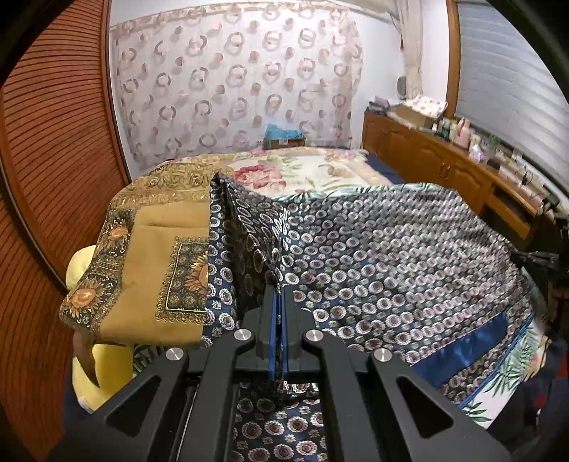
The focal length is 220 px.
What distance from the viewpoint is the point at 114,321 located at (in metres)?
0.151

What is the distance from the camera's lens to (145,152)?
1.731 m

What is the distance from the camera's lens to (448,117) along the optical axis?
4.451 ft

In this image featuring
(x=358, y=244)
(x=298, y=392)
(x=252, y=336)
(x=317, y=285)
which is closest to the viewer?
(x=252, y=336)

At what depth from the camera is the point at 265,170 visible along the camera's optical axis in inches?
45.26

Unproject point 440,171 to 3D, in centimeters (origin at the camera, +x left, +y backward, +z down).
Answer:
(-123.4, -129.2, -51.6)

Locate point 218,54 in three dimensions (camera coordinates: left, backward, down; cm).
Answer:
(53.2, -135.9, -161.4)

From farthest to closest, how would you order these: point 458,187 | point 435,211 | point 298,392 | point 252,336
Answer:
point 458,187
point 435,211
point 298,392
point 252,336

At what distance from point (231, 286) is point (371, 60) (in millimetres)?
2638

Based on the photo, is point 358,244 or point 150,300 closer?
point 150,300

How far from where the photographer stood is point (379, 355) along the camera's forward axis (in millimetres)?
62

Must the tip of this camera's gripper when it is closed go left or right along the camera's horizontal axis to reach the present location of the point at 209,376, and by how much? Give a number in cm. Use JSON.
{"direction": "left", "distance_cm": 2.1}

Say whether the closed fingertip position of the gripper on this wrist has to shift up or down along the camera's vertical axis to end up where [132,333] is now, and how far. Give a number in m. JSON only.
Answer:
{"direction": "down", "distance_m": 0.050}

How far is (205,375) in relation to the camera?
5.5 cm

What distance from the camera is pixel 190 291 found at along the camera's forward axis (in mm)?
185

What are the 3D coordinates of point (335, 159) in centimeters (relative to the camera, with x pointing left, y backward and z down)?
(-37.2, -135.3, -52.7)

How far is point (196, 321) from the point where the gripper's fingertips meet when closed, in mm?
89

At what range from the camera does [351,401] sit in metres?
0.045

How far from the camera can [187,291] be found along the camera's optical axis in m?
0.184

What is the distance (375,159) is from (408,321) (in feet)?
5.049

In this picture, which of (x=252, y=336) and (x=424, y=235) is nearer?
(x=252, y=336)

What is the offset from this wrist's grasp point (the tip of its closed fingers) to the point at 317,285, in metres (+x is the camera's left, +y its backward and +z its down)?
(-0.044, -0.123, 0.021)

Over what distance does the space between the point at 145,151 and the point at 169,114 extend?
0.434m

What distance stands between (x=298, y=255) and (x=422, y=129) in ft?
6.296

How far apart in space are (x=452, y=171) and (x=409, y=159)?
493mm

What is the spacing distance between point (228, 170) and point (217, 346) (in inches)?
46.11
